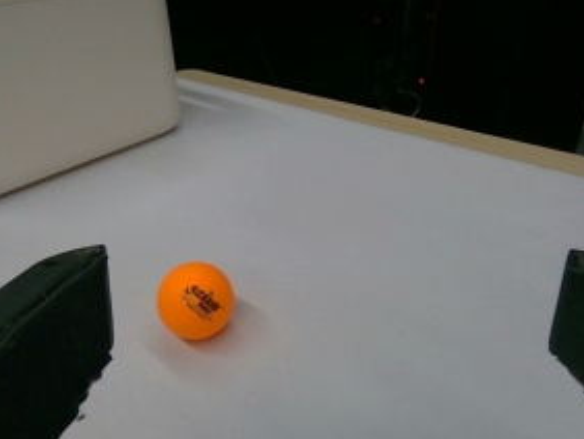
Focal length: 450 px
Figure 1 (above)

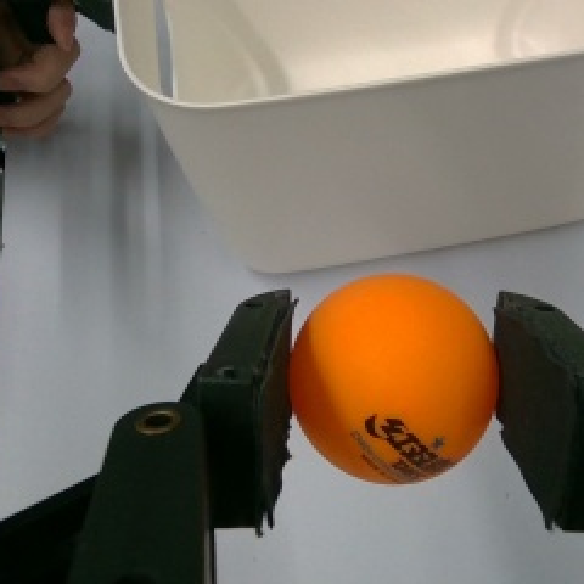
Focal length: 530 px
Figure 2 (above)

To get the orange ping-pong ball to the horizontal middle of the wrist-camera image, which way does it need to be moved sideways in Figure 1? right
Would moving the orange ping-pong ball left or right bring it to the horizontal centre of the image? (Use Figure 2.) left
